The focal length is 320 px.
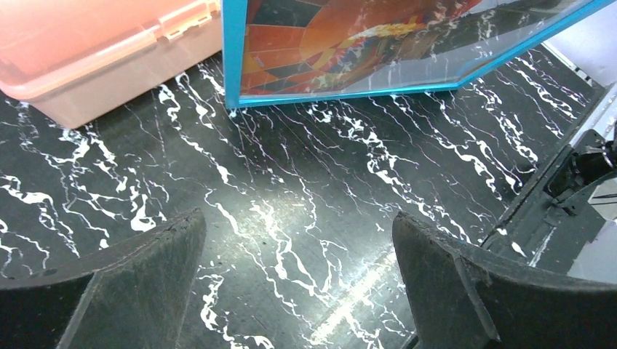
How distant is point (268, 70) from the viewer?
0.383m

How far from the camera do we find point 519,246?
507mm

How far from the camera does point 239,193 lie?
45.4 cm

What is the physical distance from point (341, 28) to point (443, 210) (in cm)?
33.2

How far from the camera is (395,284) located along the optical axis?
17.66 inches

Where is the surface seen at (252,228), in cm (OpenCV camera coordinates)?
(-7.1, 7.1, 44.0)

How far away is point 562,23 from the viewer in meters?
0.381

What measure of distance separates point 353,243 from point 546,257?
32.8 cm

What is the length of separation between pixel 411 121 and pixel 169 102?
40.3 cm

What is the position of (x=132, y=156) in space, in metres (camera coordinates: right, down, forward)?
(-0.241, -0.030, 0.443)

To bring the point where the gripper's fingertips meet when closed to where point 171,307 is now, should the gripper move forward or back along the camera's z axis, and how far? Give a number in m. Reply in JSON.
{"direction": "back", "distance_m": 0.038}

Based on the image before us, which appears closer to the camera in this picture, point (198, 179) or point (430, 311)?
point (430, 311)

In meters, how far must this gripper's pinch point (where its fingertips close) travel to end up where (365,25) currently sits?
0.255

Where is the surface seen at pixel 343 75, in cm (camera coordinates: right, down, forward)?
(5.6, -14.3, 43.9)

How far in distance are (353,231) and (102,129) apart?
0.393 meters

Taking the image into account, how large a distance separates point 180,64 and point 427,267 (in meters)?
0.479

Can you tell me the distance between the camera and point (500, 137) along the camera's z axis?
0.578 m

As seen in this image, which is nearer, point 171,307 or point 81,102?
point 171,307

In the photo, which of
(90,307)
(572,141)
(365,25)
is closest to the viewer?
(90,307)

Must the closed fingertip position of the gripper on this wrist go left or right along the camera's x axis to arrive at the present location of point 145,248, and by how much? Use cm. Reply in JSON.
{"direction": "left", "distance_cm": 4.5}

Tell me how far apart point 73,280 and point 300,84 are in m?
0.413

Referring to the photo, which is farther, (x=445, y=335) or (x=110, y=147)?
(x=110, y=147)

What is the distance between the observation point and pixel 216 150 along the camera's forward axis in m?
0.469

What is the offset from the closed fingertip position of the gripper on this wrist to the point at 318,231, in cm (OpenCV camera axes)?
(2.5, 6.0, 30.6)

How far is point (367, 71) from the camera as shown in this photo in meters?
0.443

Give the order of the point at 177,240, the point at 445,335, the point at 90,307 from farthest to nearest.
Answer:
the point at 177,240
the point at 445,335
the point at 90,307

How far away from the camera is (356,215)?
0.474m
